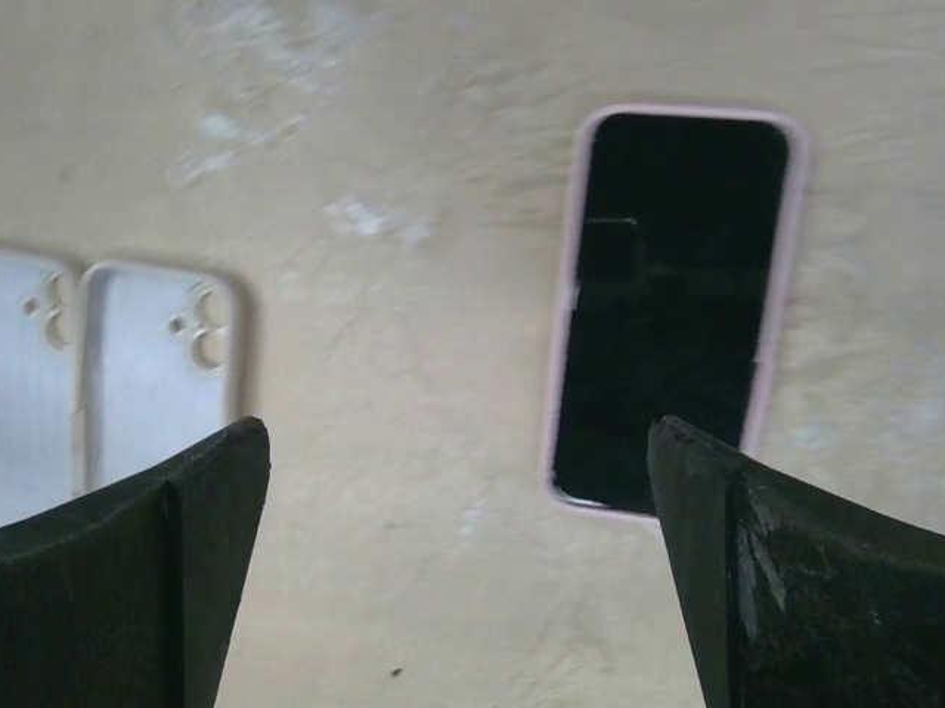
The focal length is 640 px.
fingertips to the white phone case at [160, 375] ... 195 millimetres
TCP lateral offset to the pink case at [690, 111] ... Right by 79 millimetres
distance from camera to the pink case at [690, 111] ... 219 millimetres
